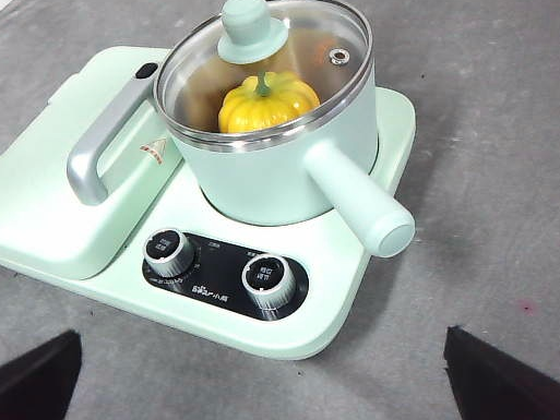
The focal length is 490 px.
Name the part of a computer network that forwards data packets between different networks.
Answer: A router
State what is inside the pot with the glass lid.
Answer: A yellow pumpkin is in the pot, under the glass lid.
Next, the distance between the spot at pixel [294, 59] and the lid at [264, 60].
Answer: Around 2.3 inches.
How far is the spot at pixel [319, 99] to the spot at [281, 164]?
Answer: Just about 3.7 inches.
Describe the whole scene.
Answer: A pale green cooking appliance sits on a grey surface, with two silver-rimmed knobs on a black panel at its front. A covered section with a silver handle is on the left, and a pot with a clear lid and a yellow pumpkin inside is on the right. Two dark gripper fingers show at the lower corners of the photo.
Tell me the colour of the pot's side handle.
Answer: The pot's side handle is pale mint green.
